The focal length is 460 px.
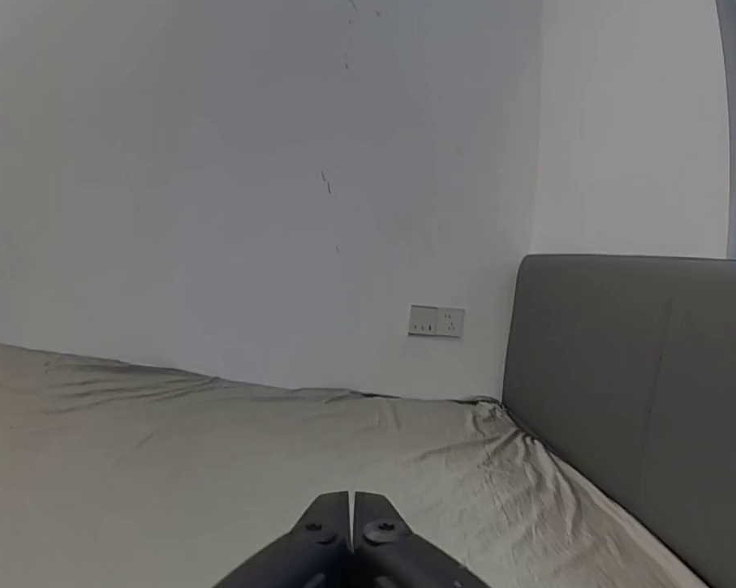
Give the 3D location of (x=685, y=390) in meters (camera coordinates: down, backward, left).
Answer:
(0.155, -0.622, -0.514)

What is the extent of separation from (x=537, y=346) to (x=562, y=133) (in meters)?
0.64

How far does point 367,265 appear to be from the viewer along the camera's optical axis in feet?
4.60

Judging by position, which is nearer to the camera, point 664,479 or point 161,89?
point 664,479

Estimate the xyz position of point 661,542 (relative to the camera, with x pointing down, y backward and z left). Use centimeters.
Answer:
(41.8, -60.3, -49.9)

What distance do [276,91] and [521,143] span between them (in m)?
0.81

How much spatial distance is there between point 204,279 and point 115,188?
0.43 meters

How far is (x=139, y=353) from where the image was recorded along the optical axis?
1.36m

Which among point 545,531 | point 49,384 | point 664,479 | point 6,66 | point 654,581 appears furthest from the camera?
point 6,66

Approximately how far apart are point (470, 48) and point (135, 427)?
4.865 ft

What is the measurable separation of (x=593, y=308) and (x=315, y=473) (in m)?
0.69

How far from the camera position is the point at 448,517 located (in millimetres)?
741

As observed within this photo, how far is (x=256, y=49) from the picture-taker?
4.314 ft

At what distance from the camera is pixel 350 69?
53.00 inches

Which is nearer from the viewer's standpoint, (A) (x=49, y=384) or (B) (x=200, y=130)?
(A) (x=49, y=384)

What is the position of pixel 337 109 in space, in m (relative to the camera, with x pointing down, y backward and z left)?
(-0.572, -1.354, 0.092)

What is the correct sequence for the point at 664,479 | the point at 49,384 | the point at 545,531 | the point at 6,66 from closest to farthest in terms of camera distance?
the point at 664,479, the point at 545,531, the point at 49,384, the point at 6,66

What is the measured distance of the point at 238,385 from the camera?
1.34 metres

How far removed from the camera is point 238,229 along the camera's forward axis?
53.50 inches

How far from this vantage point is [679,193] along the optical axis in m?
0.75

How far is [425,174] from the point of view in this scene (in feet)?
4.57

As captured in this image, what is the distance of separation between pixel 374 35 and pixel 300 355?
1.06m

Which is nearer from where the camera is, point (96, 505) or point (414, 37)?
point (96, 505)
